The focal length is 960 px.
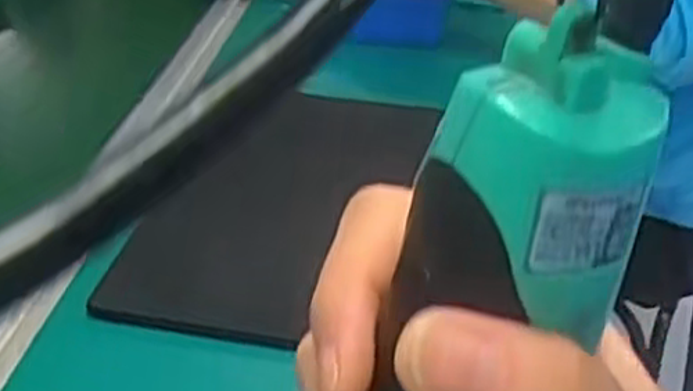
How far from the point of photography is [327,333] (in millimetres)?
192

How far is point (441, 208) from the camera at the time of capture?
0.175 m

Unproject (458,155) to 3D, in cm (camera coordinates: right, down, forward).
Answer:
(2.0, -0.7, 17.1)

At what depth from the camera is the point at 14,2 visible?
1.223m

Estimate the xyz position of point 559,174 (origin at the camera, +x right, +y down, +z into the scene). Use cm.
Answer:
(3.6, -0.4, 16.4)

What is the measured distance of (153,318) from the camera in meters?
0.575

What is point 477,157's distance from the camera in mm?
168

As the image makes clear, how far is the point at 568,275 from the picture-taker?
0.174m

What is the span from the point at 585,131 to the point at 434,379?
0.160 ft

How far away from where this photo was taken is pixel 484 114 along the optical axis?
0.168m

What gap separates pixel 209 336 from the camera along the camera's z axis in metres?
0.572

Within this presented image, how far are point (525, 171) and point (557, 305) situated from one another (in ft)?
0.093

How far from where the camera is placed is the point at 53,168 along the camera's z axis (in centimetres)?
103.4

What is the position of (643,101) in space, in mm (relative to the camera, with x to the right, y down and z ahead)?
(52, -16, 173)

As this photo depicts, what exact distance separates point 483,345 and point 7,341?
0.446 m
